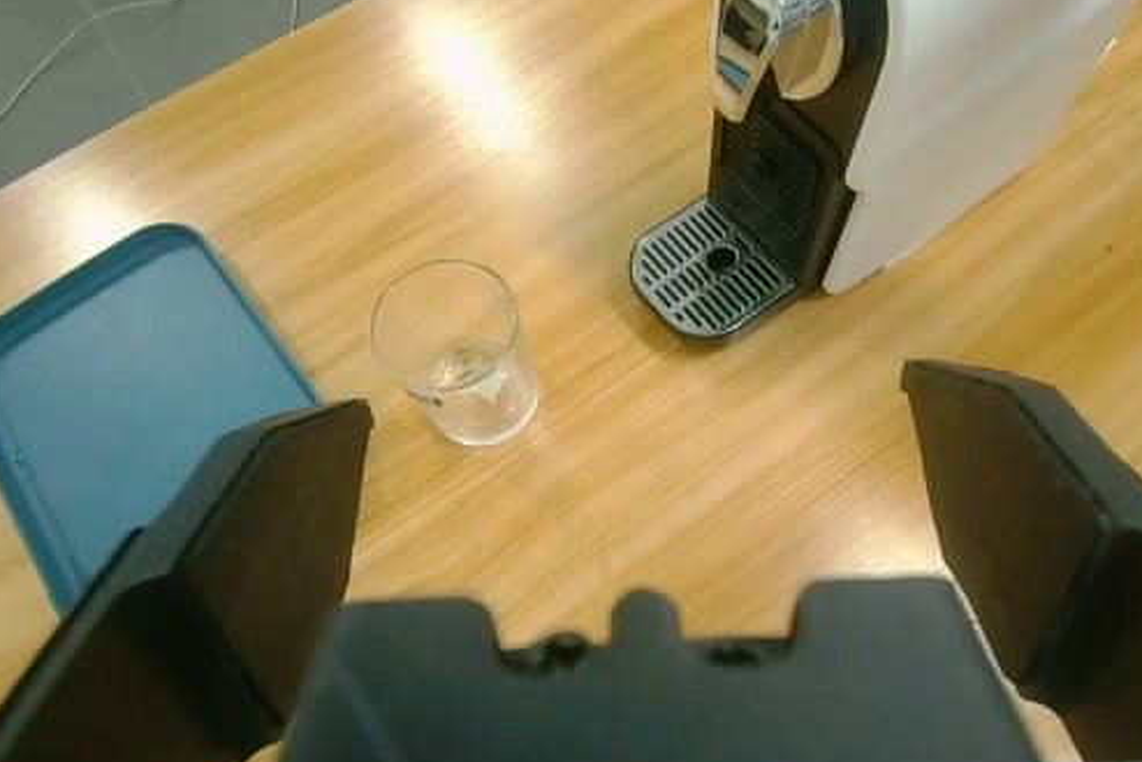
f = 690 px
Operator: Could you work out how the white coffee machine seen at (918,8) must move to reach the round metal drip grille seen at (707,279), in terms of the camera's left/right, up/down and forward/back? (in metres)
Robot: Left 0.056 m, then down 0.056 m, then forward 0.159 m.
Operator: Quick check: is the round metal drip grille too wide for fingers that open to 0.16 m?
Robot: No.
